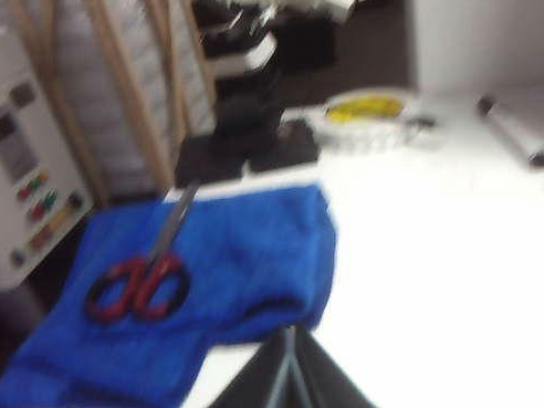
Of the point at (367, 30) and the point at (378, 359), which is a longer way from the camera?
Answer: the point at (367, 30)
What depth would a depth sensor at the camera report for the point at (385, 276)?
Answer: 35 cm
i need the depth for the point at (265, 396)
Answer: 8 cm
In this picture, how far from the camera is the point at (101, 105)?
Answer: 189 cm
